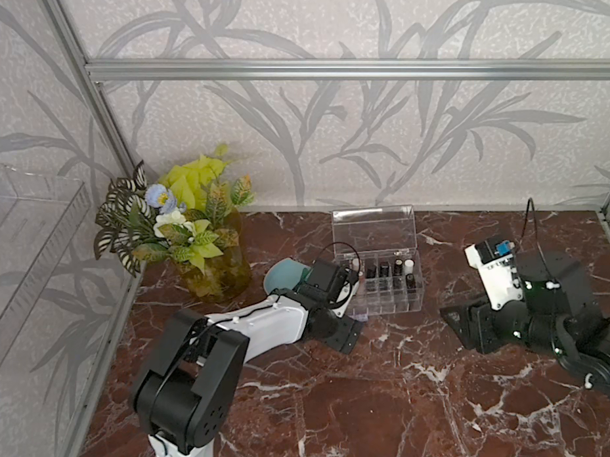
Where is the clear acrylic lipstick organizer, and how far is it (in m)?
(386, 235), 1.183 m
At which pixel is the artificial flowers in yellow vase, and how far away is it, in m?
(188, 217), 0.898 m
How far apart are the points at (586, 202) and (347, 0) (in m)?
0.80
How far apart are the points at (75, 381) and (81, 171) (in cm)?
42.3
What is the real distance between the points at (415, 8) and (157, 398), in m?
0.78
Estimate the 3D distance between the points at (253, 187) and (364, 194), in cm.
28.0
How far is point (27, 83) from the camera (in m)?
0.83
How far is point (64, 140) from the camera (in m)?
0.94
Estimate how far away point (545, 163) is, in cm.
118.2
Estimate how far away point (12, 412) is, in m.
0.80
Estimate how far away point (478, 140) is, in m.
1.13
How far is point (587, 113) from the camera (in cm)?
107.2
